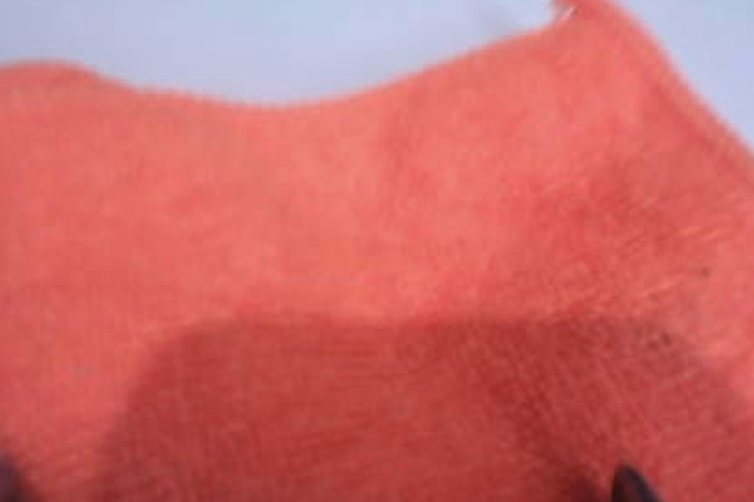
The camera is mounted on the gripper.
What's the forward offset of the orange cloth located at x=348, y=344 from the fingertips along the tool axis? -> 1.1in
